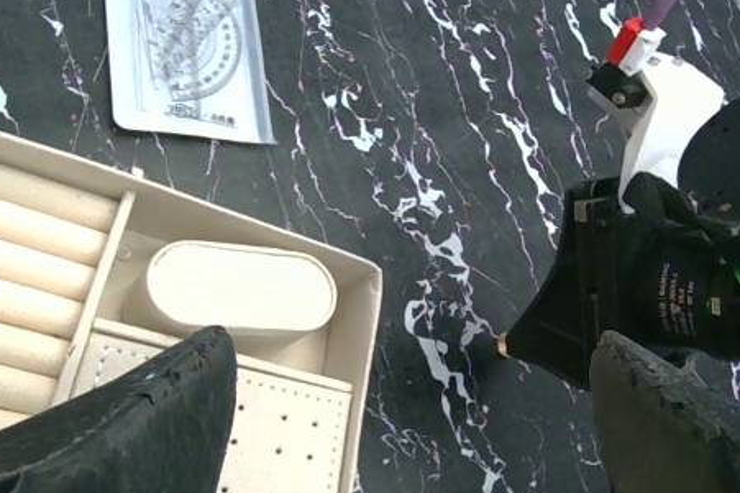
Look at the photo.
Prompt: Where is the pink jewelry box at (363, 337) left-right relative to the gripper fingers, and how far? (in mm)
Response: left: 21 mm

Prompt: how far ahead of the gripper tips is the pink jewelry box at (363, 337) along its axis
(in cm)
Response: approximately 7.5 cm

